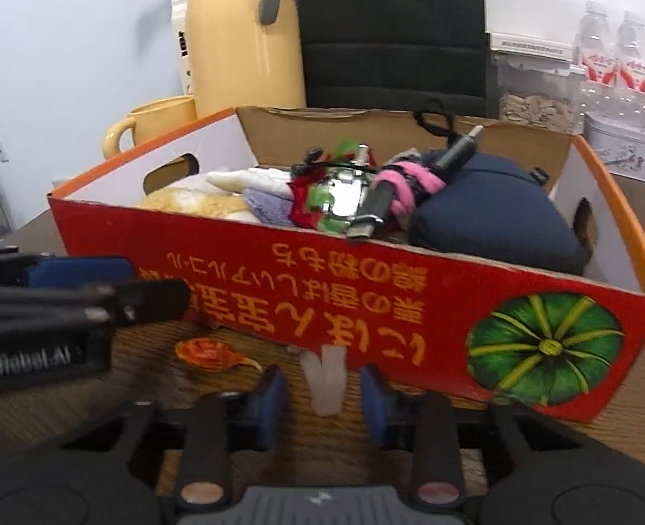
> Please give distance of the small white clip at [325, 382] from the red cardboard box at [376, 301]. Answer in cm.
4.5 cm
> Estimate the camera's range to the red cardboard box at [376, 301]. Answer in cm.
14.8 cm
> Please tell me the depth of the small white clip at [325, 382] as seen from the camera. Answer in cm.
16.6 cm
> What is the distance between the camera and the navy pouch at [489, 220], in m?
0.140 m
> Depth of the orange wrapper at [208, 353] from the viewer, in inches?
7.1 in
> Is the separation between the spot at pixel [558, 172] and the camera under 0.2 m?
no
